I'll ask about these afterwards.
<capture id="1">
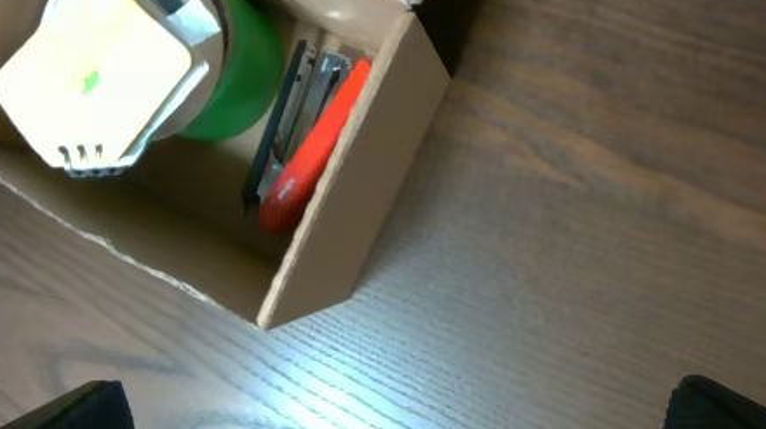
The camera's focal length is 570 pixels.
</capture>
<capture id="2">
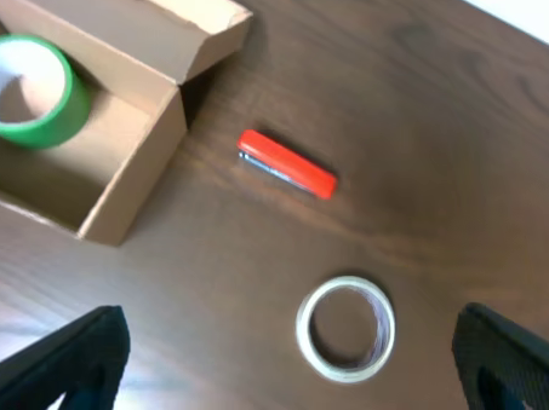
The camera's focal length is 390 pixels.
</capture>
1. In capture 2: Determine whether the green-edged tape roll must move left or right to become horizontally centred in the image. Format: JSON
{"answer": "right"}
